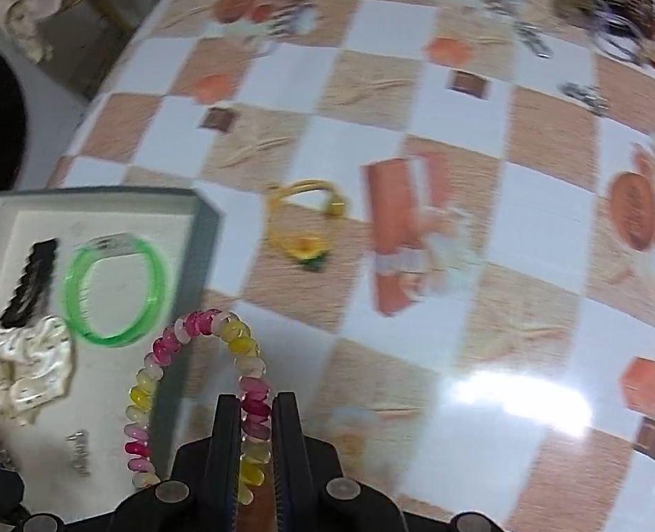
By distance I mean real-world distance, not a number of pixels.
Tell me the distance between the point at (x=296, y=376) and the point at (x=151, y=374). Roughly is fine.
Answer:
11 centimetres.
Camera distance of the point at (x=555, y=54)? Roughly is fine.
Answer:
26 centimetres.
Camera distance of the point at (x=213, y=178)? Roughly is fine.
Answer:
28 centimetres.
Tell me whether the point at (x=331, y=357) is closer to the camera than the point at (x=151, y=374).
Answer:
No.
